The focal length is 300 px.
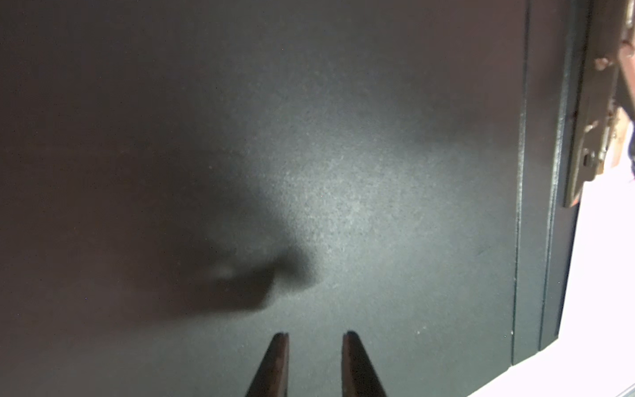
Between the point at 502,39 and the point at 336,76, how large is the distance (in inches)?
2.42

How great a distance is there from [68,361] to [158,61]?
0.279ft

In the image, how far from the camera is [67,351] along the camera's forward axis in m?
0.086

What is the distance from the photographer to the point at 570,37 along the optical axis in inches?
4.39

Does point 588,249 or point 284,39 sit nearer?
point 284,39

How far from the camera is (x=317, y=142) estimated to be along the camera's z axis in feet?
0.294

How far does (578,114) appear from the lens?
0.129m

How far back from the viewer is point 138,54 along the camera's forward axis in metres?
0.065

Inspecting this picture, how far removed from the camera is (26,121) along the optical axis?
0.062 meters

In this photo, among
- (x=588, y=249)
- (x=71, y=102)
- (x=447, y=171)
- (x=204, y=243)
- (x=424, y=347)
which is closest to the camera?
(x=71, y=102)

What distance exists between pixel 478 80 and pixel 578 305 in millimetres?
184

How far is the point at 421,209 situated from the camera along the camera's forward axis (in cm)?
11.6

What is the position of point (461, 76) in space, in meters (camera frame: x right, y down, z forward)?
(0.048, -0.038, 0.099)

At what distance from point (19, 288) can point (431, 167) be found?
0.417ft

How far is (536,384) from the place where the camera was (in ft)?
0.759

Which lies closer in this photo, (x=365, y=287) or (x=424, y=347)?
(x=365, y=287)

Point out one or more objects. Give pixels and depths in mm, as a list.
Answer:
- metal clip [592,84]: 123 mm

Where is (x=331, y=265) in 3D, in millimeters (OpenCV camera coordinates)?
(5, 22, 110)
